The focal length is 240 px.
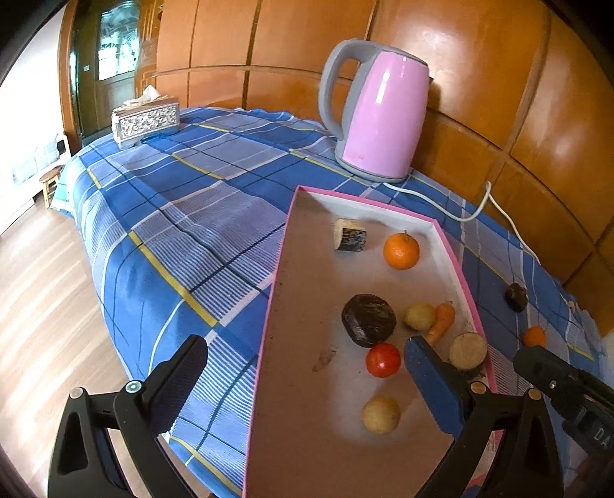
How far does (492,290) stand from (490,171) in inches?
12.51

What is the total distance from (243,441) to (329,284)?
0.495ft

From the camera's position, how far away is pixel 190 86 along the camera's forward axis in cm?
69.1

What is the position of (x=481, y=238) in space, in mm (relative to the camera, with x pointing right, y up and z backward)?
(324, 52, -344)

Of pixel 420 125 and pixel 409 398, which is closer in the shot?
pixel 409 398

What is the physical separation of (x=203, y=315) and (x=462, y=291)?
0.799 ft

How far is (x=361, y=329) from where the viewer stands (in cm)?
16.1

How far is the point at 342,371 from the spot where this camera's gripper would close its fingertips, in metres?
0.056

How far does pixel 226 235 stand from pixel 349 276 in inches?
5.12

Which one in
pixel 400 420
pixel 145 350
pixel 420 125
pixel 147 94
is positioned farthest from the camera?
pixel 147 94

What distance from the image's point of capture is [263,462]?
10.6cm

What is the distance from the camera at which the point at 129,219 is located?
0.227 meters

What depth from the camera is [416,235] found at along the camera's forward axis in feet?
0.936

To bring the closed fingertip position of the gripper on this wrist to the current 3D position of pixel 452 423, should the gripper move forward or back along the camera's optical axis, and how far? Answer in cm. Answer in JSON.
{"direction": "back", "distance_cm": 7.6}

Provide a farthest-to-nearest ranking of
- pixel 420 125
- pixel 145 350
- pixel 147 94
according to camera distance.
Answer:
pixel 147 94 → pixel 420 125 → pixel 145 350

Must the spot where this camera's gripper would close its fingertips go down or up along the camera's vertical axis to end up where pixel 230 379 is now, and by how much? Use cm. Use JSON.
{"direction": "down", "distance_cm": 4.5}

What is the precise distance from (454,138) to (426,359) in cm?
53.2

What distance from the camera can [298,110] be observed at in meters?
0.575

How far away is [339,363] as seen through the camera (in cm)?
16.2

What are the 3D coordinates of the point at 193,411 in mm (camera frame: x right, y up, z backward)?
(-88, -114, -145)

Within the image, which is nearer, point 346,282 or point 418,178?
point 346,282

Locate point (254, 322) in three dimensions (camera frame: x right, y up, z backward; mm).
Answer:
(-39, -43, -173)

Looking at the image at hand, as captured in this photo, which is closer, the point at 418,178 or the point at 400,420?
the point at 400,420

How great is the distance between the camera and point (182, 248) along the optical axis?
210 millimetres

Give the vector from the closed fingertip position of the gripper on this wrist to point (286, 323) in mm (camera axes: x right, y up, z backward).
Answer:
(-14, -9, -47)

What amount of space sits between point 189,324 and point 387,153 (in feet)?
1.217

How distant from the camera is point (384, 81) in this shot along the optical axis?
260mm
